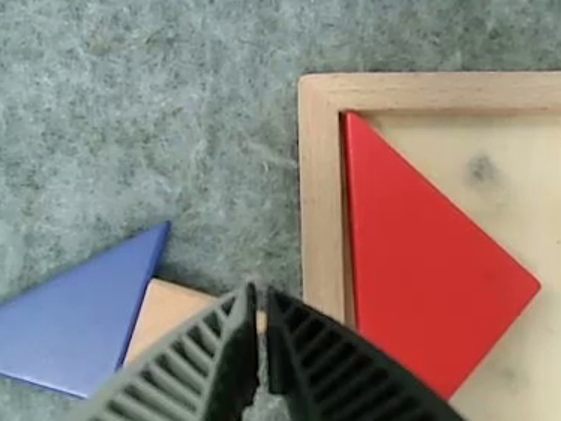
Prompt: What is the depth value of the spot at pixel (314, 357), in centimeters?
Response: The spot at pixel (314, 357) sits about 10.8 centimeters away.

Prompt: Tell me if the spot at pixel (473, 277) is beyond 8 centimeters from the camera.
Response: yes

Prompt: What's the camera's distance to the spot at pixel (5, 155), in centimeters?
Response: About 16.1 centimeters.

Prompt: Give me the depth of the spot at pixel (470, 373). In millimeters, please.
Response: 154 millimeters or so.

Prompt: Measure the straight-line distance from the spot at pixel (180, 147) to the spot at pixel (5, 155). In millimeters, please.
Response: About 40 millimeters, straight-line.

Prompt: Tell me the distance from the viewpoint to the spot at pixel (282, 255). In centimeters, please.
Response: Roughly 16.3 centimeters from the viewpoint.

